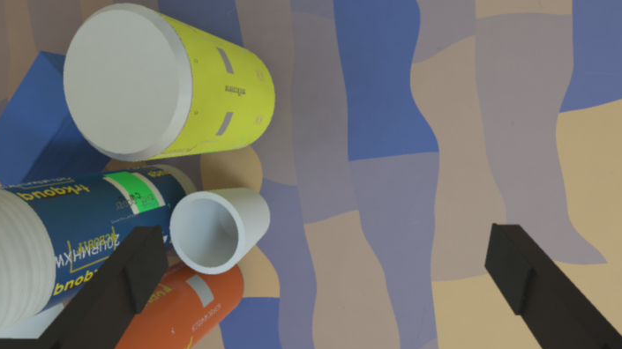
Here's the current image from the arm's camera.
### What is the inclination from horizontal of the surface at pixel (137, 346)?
around 90 degrees

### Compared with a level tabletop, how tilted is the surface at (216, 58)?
around 90 degrees

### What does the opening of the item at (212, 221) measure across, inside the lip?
around 4 cm

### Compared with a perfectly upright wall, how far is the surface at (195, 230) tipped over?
around 6 degrees

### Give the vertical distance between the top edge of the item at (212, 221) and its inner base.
around 5 cm

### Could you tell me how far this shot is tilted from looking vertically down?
around 18 degrees

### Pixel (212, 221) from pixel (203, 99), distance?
around 12 cm

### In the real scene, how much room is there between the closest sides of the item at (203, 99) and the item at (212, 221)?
around 2 cm

